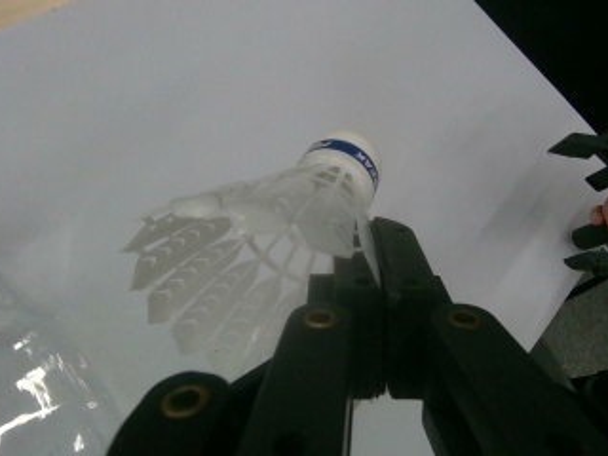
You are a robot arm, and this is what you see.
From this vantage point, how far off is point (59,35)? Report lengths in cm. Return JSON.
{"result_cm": 34.4}

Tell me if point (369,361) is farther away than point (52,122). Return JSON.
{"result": false}

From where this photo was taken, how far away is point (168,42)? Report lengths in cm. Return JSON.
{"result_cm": 36.7}

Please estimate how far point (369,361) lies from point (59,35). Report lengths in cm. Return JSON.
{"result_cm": 38.4}

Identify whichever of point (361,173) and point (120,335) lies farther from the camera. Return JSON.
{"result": "point (120,335)"}

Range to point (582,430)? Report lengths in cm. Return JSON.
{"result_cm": 4.6}

